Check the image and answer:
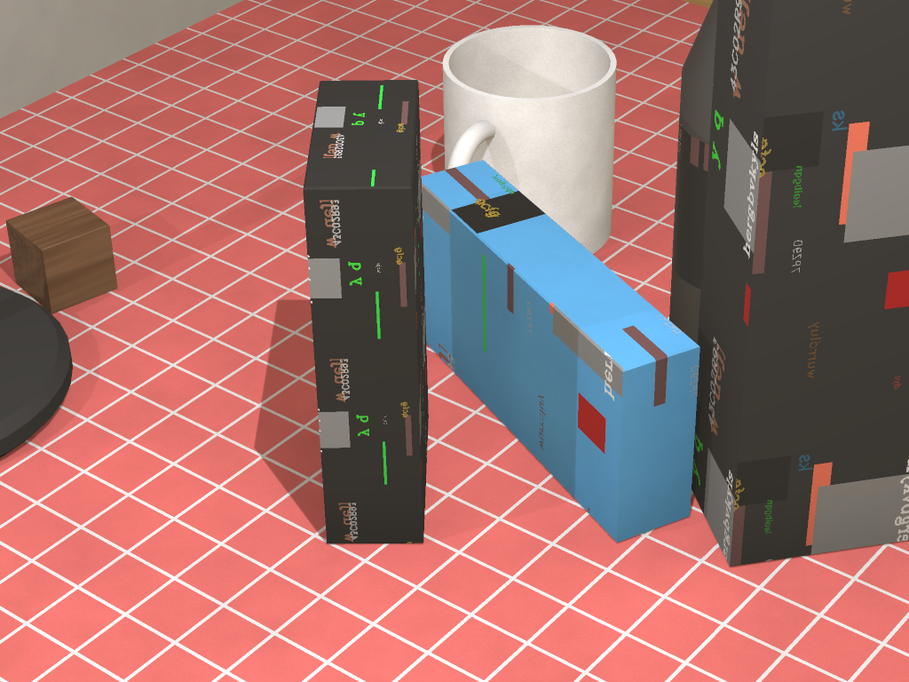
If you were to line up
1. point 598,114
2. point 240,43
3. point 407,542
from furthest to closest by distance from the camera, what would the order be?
point 240,43 > point 598,114 > point 407,542

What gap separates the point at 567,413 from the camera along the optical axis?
837mm

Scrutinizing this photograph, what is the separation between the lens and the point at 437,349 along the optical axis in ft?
3.10

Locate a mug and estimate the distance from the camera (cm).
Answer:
(538, 131), 96.9 cm

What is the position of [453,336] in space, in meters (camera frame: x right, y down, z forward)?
(-0.001, -0.002, 0.924)

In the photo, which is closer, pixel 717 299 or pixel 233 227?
pixel 717 299

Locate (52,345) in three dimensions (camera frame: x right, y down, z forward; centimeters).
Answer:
(-18.7, 0.2, 92.9)

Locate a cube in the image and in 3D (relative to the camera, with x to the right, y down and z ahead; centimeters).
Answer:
(62, 254), at (-19.1, -4.2, 97.3)

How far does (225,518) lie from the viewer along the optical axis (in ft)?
2.78

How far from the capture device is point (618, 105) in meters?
1.16

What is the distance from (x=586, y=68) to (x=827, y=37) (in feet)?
1.14

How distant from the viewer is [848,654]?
77.1cm

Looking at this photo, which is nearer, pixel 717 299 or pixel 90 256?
pixel 717 299

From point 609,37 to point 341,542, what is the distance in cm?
51.2

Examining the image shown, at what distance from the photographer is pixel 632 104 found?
3.818 feet

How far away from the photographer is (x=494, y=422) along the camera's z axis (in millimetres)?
903

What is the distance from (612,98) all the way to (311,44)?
307 millimetres

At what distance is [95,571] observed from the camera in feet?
2.69

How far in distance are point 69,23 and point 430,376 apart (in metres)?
0.57
